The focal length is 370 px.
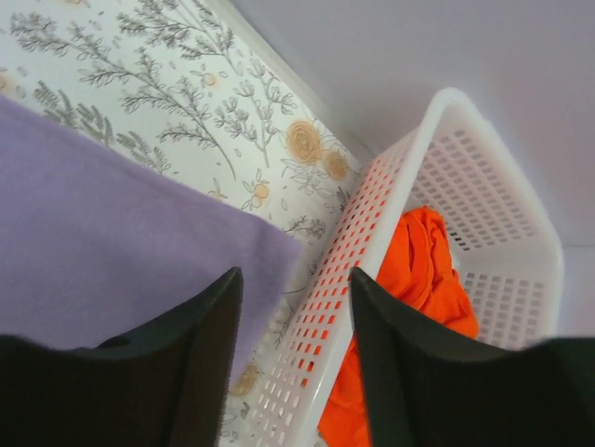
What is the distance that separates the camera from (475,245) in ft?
1.39

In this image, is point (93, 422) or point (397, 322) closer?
point (93, 422)

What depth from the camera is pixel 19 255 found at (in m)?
0.20

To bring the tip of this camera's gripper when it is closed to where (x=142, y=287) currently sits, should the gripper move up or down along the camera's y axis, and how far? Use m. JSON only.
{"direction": "down", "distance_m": 0.020}

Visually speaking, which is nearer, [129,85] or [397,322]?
[397,322]

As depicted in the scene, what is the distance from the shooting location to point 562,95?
0.25 meters

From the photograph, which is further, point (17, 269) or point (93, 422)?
point (17, 269)

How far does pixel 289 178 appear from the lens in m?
0.32

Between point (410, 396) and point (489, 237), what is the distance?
0.39 metres

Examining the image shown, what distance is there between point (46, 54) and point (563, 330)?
49.2 cm

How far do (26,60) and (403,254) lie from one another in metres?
0.30

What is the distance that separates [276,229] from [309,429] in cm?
16.0

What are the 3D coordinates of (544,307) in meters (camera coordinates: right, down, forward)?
(0.251, 0.081, 0.367)

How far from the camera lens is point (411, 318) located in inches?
3.62

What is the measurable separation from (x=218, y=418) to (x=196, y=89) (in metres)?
0.24

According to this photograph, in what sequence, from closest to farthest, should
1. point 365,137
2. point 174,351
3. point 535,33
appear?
point 174,351, point 535,33, point 365,137

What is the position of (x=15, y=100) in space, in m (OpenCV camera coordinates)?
(-0.162, -0.073, 0.207)

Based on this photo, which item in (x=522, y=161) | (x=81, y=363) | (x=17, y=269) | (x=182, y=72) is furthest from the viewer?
(x=522, y=161)

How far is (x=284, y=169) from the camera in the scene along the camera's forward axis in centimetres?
31.6

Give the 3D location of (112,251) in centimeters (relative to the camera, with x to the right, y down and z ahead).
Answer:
(-11.8, 1.5, 23.1)

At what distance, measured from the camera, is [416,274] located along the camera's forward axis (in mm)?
337

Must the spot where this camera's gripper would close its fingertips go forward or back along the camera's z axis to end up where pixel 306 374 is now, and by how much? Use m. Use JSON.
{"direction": "forward", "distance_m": 0.058}

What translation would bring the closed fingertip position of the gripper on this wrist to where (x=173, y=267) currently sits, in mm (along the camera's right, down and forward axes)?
(-85, 9, 104)

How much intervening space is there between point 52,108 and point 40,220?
6.8 centimetres

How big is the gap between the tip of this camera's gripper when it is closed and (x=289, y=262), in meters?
0.16

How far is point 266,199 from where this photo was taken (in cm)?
30.1

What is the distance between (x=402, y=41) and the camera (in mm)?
270
